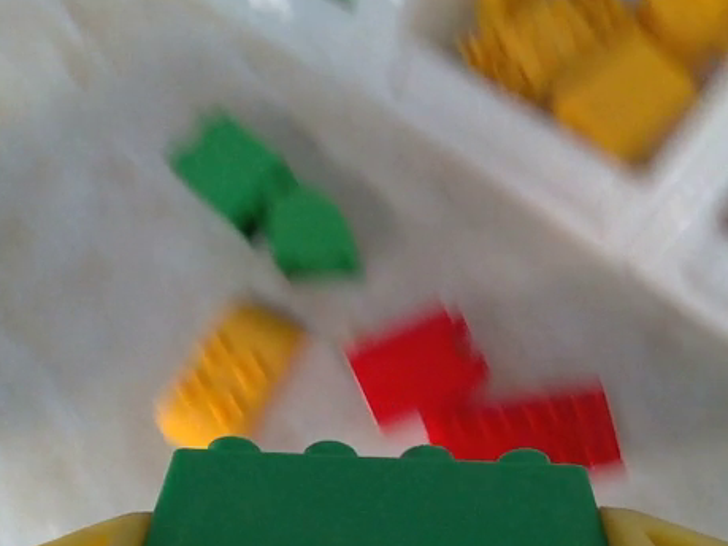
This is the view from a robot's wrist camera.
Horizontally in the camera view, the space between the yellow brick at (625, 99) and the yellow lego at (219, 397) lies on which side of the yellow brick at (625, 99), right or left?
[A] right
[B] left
B
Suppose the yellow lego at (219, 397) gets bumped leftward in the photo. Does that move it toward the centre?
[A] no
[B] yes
A
